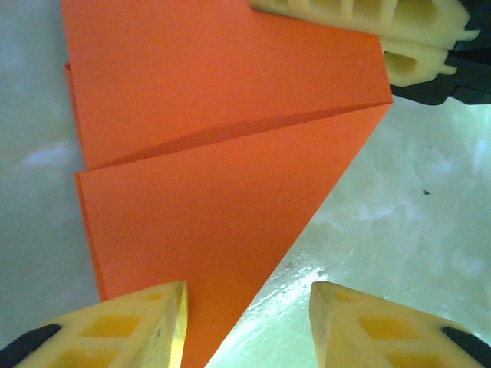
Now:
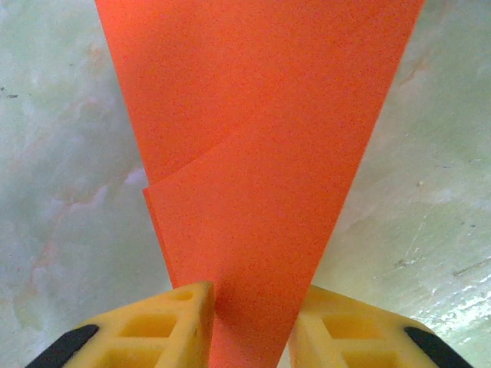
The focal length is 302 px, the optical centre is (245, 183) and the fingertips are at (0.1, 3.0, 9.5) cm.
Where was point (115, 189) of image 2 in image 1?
[7, 167]
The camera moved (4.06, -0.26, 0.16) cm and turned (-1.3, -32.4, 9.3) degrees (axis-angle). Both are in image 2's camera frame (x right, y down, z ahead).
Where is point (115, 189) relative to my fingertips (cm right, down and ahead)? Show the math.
Match in image 1: (7, 167)
Lens distortion: small
Without the rotation = (7, 167) rotated by (1.3, 32.4, -9.3) degrees = (213, 182)
Disparity in x = 213 - 115 = 98 px
Pixels from centre = 213 - 245 = -32 px
Depth = (focal length × move right - pixels from centre × move ahead) / disparity = (302 × 4.06 - (-32) × 0.16) / 98 = (1226.12 - (-5.12)) / 98 = 1231.24 / 98 = 12.6 cm
Right of the camera = (x - centre x) × depth / focal length = (115 - 245) × 12.6 / 302 = -5.4 cm
Down from the camera = (y - centre y) × depth / focal length = (189 - 183) × 12.6 / 302 = 0.3 cm
From the fingertips = (right, down, depth) - fingertips = (-5.4, 0.3, 12.6) - (0.1, 3.0, 9.5) = (-5.5, -2.7, 3.1) cm
Between the fingers? no
